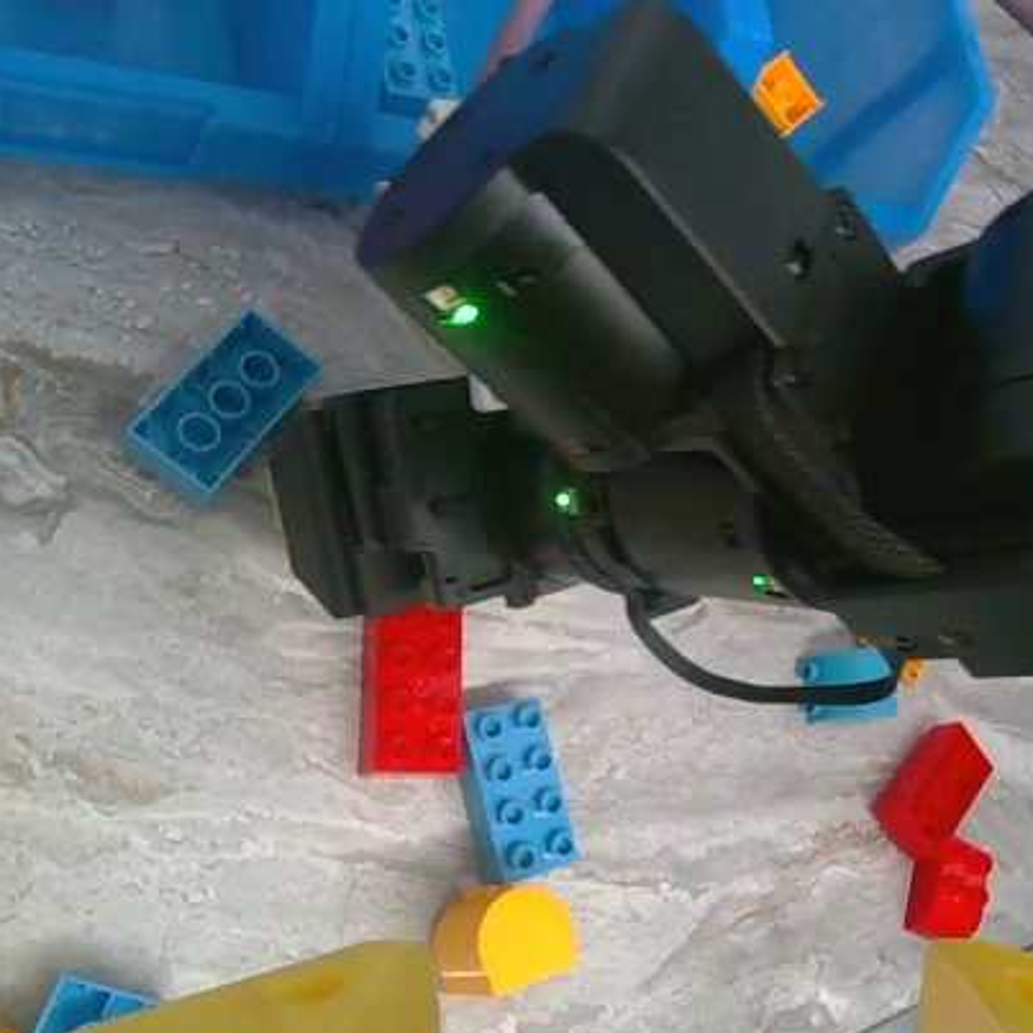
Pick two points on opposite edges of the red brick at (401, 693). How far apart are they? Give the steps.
Real span ≈ 3.5 cm
Opposite edges: (360, 693), (462, 693)
Apparent span = 462 - 360 = 102 px
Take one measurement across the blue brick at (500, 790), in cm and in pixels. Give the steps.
Real span ≈ 3.5 cm
Opposite edges: (465, 799), (560, 777)
Apparent span = √((560 - 465)² + (799 - 777)²) = 98 px
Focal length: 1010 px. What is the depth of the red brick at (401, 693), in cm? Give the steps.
Distance = focal length × real span / apparent span = 1010 × 3.5 / 102 = 34.7 cm
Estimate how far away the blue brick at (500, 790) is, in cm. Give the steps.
Distance = focal length × real span / apparent span = 1010 × 3.5 / 98 = 36.1 cm
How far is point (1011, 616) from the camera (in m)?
0.172
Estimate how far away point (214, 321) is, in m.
0.362
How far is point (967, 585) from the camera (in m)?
0.168
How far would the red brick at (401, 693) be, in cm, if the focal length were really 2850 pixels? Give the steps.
Distance = focal length × real span / apparent span = 2850 × 3.5 / 102 = 97.8 cm
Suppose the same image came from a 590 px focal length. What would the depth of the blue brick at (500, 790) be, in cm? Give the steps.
Distance = focal length × real span / apparent span = 590 × 3.5 / 98 = 21.1 cm
